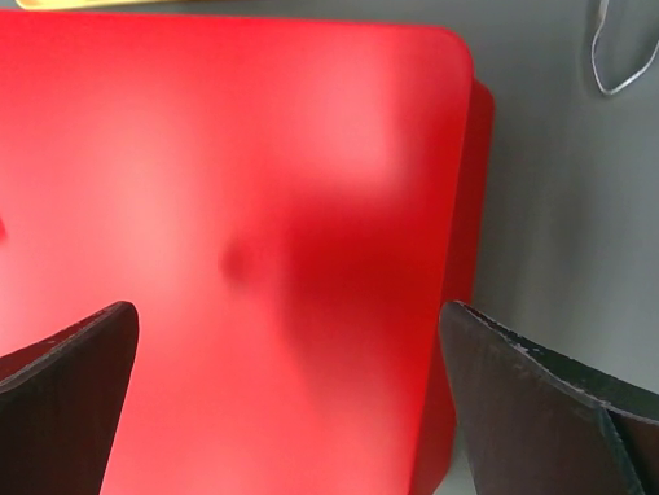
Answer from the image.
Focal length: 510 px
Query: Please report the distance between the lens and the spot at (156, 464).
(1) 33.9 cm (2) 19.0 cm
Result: 2
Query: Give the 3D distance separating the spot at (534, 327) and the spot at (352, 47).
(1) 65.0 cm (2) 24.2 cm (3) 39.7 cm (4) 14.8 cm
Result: 4
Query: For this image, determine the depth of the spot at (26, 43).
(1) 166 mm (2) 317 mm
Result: 1
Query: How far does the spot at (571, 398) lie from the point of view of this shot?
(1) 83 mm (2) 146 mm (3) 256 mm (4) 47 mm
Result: 1
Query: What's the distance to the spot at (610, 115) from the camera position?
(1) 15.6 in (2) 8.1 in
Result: 2
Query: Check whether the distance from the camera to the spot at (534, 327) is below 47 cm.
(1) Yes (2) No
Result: 1
